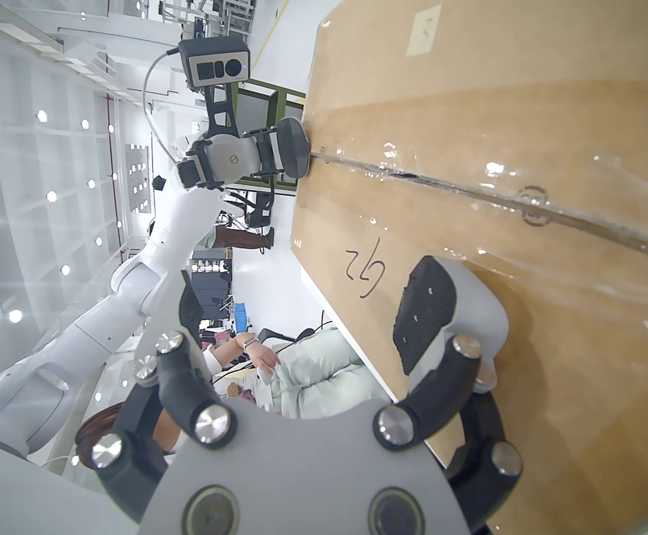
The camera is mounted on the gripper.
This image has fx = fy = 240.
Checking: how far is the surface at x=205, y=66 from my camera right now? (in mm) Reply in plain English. The distance from the camera to the surface at x=205, y=66 is 228 millimetres.
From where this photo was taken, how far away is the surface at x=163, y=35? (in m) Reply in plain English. The z-distance from the camera to the surface at x=163, y=35 is 4.349 metres.
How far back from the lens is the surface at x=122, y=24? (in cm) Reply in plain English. The estimated depth of the surface at x=122, y=24 from the camera is 408.3 centimetres.
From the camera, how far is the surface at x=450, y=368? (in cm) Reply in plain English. The camera is separated from the surface at x=450, y=368 by 6.7 centimetres.
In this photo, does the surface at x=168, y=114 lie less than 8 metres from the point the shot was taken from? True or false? true
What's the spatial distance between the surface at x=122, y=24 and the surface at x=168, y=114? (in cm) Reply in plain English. The surface at x=122, y=24 and the surface at x=168, y=114 are 176.5 centimetres apart.
